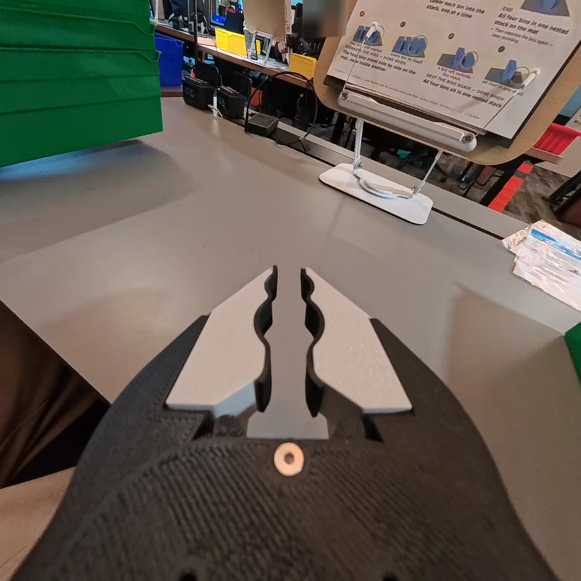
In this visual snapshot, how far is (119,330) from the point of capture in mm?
193

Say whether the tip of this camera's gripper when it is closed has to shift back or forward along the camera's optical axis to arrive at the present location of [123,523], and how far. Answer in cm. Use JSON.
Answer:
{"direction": "back", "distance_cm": 11.1}

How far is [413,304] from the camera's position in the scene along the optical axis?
0.29 meters

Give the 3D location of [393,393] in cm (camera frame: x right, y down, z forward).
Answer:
(2.8, 2.8, 6.7)

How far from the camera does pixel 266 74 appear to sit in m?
1.66

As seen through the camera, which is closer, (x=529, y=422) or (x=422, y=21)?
(x=529, y=422)

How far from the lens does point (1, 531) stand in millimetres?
173

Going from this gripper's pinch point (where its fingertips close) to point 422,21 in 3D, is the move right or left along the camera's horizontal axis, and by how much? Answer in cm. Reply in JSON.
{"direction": "right", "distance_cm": 18.0}

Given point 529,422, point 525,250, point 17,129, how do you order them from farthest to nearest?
point 525,250 → point 17,129 → point 529,422

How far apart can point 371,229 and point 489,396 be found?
0.874ft

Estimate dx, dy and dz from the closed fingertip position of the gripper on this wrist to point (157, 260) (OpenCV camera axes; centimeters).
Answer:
(-13.8, -1.6, 10.0)

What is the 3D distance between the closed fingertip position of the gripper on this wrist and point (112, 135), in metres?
0.37

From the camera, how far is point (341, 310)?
97 millimetres

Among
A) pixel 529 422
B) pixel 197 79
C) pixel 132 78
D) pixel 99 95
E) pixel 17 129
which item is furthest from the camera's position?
pixel 197 79

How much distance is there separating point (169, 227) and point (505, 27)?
484mm

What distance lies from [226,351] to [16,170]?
1.410 feet

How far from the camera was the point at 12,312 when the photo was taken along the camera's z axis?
0.19 m

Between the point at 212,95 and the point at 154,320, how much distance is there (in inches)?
28.61

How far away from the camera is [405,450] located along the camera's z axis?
0.180ft

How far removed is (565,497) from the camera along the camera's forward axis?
177 millimetres

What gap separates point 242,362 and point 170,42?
0.97 meters

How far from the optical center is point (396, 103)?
1.190 ft

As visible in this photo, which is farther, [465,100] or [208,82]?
[208,82]

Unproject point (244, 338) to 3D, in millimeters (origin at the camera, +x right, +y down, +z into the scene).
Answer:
(-16, 17, 84)

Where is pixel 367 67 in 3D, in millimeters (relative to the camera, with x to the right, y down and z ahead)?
(115, -335, 365)

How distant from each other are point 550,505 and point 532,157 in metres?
1.86
